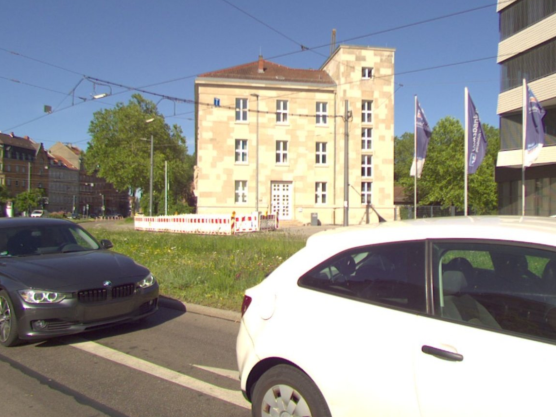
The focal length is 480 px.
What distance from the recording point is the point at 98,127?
6498 centimetres

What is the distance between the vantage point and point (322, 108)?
45123 millimetres

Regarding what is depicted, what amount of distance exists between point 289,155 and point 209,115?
25.3ft

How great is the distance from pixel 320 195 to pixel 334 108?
25.2 ft

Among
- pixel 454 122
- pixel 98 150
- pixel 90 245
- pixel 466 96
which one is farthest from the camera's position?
pixel 454 122

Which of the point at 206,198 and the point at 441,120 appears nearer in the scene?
the point at 206,198

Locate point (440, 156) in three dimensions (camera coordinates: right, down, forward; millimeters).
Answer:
(21638, -6691, 64447)

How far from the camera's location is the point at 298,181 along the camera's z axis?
1691 inches

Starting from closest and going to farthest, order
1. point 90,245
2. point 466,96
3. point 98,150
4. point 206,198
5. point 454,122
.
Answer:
point 90,245 → point 466,96 → point 206,198 → point 98,150 → point 454,122

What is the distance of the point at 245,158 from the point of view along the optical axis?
4268 cm

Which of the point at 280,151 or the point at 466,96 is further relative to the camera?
the point at 280,151

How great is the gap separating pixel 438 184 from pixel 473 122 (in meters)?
47.4

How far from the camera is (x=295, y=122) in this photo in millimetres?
42971

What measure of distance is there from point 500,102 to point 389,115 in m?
10.3

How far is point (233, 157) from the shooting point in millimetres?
42007

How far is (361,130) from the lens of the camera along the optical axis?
4253 centimetres

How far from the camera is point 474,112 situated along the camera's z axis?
75.3 feet

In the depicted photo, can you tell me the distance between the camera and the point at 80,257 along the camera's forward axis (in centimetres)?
605

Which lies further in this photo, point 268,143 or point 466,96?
point 268,143

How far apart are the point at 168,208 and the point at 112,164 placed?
48.6 feet

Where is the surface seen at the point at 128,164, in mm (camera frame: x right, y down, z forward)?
(-19632, -5597, 63553)

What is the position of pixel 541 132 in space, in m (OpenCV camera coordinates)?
(11.15, -3.13, 20.47)

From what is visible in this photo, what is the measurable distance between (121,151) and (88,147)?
207 inches
